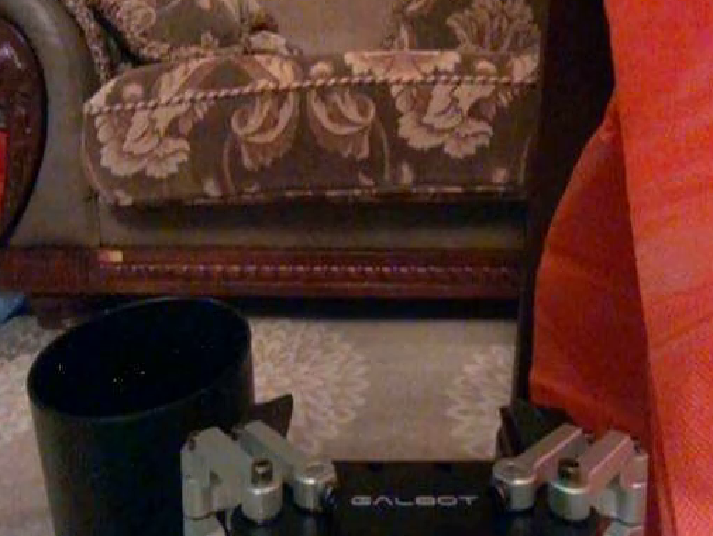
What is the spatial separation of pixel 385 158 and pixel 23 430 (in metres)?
0.759

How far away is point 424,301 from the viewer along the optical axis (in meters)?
1.199

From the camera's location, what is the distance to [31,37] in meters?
0.963

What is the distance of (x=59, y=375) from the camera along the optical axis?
51.2cm

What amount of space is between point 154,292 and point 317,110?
1.700 ft

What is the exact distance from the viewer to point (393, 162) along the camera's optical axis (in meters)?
0.899

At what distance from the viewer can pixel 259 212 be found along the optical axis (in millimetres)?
1036

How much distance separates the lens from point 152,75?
948 mm

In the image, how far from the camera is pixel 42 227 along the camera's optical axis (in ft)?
3.484

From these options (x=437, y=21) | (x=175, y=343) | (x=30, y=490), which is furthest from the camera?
(x=437, y=21)

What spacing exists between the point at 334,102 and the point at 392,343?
42.4cm

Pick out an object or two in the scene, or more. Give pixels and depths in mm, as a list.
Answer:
- trash bin (138, 426): 411 mm

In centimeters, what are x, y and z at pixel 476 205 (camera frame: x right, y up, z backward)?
(26.9, 10.5, -100.4)

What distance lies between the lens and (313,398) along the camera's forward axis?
2.995 feet

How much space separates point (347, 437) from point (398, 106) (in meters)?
0.479

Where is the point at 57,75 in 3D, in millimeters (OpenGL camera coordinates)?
(-629, 304, -978)

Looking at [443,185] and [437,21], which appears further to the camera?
[437,21]

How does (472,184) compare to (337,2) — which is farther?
(337,2)
